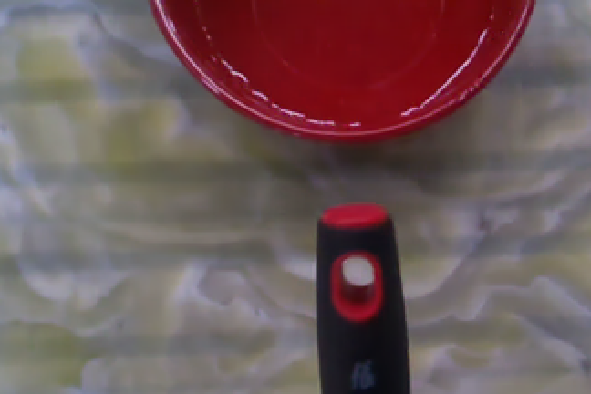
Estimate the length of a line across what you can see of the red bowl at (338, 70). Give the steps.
Physical size ≈ 12.3 cm
Edge pixels: (190, 71), (497, 71)
Size in the image = 497 − 190 = 307 px
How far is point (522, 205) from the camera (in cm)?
38.6
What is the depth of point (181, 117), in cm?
38.4
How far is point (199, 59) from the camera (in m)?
0.334
